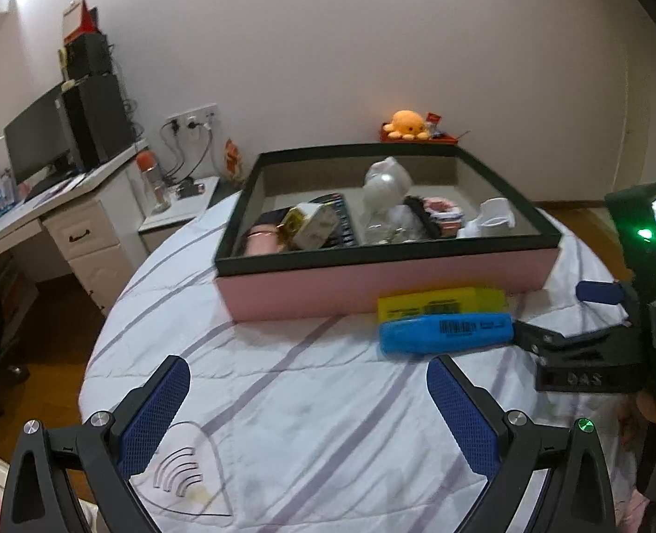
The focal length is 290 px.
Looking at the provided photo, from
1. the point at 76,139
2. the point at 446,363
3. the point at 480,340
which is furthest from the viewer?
the point at 76,139

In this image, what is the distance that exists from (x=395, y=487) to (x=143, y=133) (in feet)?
4.77

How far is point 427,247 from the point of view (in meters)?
0.18

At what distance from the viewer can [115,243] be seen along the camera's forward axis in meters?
0.78

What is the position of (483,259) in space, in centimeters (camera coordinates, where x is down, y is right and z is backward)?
(-0.6, 11.2, -18.5)

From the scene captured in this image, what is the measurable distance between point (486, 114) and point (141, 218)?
1.78 meters

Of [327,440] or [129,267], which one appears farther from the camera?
[129,267]

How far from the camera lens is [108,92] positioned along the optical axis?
2.353 feet

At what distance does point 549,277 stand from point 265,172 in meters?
0.35

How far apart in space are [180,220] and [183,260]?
787 mm

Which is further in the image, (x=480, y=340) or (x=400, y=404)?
(x=480, y=340)

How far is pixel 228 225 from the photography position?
0.21m

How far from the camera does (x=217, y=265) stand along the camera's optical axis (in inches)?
7.05

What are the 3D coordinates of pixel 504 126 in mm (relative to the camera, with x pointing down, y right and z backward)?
(-820, 1048, -1296)

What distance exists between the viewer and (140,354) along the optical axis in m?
0.18

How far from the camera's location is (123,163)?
0.86 meters

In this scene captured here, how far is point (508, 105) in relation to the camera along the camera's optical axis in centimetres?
121.3
